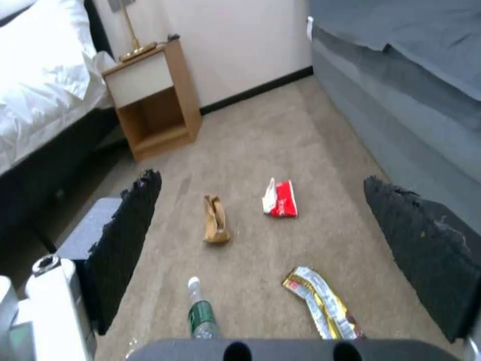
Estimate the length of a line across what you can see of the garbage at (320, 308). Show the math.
Real size ≈ 6.3 cm
Edge pixels: (311, 315), (336, 296)
Size in the image = √((336 − 311)² + (315 − 296)²) = 31 px
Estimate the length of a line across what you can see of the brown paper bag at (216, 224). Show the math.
Real size ≈ 15.1 cm
Edge pixels: (216, 243), (217, 196)
Size in the image = √((217 − 216)² + (243 − 196)²) = 47 px
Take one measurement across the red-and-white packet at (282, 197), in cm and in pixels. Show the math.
Real size ≈ 10.9 cm
Edge pixels: (262, 198), (294, 197)
Size in the image = √((294 − 262)² + (198 − 197)²) = 32 px
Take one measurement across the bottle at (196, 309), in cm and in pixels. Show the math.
Real size ≈ 4.9 cm
Edge pixels: (189, 312), (210, 305)
Size in the image = √((210 − 189)² + (312 − 305)²) = 22 px
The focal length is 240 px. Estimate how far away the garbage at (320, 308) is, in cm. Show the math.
Depth = focal length × real size / size in the image = 240 × 6.3 / 31 = 48.8 cm
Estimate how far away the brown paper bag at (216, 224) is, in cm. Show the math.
Depth = focal length × real size / size in the image = 240 × 15.1 / 47 = 77.1 cm
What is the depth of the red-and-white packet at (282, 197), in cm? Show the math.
Depth = focal length × real size / size in the image = 240 × 10.9 / 32 = 81.8 cm
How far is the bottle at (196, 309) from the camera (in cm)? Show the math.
Depth = focal length × real size / size in the image = 240 × 4.9 / 22 = 53.5 cm
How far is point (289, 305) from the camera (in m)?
0.555
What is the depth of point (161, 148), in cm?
153.2
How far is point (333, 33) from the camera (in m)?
0.937
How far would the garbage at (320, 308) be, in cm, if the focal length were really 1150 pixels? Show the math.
Depth = focal length × real size / size in the image = 1150 × 6.3 / 31 = 233.7 cm
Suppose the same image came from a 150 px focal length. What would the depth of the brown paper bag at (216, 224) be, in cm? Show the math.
Depth = focal length × real size / size in the image = 150 × 15.1 / 47 = 48.2 cm
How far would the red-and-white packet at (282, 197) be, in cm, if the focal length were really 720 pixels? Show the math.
Depth = focal length × real size / size in the image = 720 × 10.9 / 32 = 245.2 cm
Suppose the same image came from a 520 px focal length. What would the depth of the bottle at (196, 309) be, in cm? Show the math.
Depth = focal length × real size / size in the image = 520 × 4.9 / 22 = 115.8 cm
